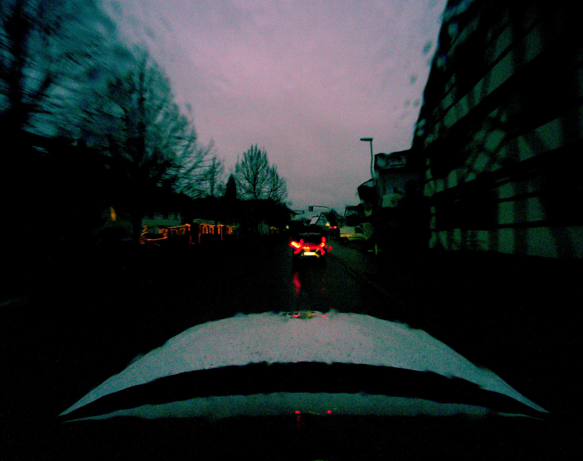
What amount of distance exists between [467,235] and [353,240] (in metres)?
17.1

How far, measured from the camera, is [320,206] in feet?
135

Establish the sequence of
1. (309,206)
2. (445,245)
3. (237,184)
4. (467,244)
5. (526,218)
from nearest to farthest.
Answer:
(526,218) < (467,244) < (445,245) < (237,184) < (309,206)

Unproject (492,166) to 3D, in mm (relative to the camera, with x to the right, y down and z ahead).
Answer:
(5749, -1804, 6366)

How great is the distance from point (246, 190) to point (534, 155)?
2383cm

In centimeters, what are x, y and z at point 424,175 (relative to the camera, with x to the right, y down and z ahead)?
(628, -255, 1060)

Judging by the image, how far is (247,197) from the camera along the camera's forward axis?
25550 millimetres

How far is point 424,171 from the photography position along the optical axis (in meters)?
10.8

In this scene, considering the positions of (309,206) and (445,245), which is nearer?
(445,245)

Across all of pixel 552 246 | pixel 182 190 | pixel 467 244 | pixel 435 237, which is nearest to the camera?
pixel 552 246

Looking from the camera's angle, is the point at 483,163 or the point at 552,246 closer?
the point at 552,246

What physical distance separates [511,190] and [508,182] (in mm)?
264

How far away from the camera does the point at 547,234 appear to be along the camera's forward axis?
194 inches

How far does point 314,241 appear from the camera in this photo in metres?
10.2

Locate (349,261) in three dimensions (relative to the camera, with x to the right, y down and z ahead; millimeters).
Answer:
(2681, 1554, 10808)

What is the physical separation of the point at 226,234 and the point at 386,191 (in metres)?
16.5

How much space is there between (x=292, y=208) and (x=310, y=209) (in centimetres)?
979

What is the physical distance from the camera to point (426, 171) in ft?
34.2

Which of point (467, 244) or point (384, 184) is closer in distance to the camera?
point (467, 244)

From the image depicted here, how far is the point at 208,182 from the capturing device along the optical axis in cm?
1501

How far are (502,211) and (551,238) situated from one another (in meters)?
1.53

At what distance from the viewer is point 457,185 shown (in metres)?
8.04

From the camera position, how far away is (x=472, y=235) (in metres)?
7.39
